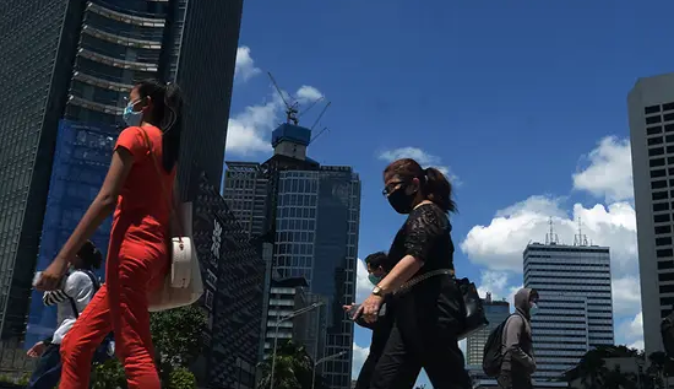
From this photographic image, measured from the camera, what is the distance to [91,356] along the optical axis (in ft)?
14.4

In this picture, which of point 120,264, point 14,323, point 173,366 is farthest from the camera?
point 14,323

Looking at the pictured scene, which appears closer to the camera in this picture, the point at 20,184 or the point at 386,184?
the point at 386,184

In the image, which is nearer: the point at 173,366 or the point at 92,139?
the point at 173,366

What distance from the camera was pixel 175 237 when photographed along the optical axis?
14.5 ft

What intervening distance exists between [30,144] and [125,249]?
82.9m

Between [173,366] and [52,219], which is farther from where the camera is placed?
[52,219]

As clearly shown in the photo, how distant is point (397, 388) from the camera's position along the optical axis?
454 cm

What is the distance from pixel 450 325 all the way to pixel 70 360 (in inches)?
84.2

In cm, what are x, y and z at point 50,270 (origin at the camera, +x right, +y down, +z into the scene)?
(-150, 40, 423)

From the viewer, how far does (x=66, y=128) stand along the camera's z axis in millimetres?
80019

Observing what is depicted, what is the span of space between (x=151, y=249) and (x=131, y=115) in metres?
0.91

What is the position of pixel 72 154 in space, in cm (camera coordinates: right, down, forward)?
(-2608, -404, 7927)

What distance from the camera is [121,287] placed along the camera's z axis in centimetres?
414

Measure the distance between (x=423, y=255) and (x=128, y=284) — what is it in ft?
5.31

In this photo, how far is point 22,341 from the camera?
74.1 m

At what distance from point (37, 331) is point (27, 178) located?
52.3 feet

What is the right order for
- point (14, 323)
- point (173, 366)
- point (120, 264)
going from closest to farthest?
point (120, 264), point (173, 366), point (14, 323)

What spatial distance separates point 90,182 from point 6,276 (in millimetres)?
11672

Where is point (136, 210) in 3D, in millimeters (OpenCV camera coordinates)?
(-1067, 86, 4255)

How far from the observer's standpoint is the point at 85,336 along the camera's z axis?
427 centimetres

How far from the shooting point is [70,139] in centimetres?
7973

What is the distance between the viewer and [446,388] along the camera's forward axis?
4.62 meters
